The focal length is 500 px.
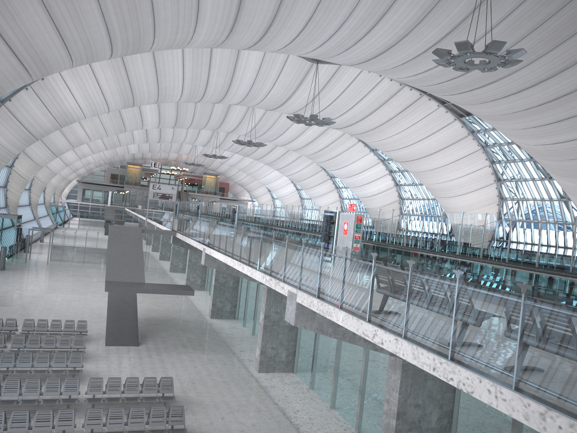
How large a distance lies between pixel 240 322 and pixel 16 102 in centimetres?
2304

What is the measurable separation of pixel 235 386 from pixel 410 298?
1349cm

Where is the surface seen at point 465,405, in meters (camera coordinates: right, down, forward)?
(4.11, 4.38, 11.58)

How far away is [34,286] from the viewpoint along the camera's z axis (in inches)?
1325

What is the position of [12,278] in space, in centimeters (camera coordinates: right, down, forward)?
(-1974, 445, 3569)

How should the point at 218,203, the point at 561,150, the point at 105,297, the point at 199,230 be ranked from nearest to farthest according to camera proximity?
the point at 199,230, the point at 105,297, the point at 561,150, the point at 218,203

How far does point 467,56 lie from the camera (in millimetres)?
21546

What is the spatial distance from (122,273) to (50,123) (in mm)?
23155

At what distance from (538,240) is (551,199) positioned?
38.2 m

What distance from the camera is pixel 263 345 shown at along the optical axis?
68.2ft

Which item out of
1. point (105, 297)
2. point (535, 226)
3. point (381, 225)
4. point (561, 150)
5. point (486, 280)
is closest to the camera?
point (486, 280)

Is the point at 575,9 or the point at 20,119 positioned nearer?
the point at 575,9

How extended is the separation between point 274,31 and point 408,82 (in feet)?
41.9

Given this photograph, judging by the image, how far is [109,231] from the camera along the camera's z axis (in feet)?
85.4

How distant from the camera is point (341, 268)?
863cm

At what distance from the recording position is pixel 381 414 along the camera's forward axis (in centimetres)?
1477

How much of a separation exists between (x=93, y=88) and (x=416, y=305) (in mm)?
37579

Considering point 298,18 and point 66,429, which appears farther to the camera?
point 298,18

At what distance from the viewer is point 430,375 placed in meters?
11.6

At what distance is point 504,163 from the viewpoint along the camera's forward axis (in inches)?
1910

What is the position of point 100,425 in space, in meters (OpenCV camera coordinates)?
(-4.92, 5.46, 13.08)

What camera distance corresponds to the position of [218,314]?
30.3m

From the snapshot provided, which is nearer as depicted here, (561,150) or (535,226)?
(535,226)
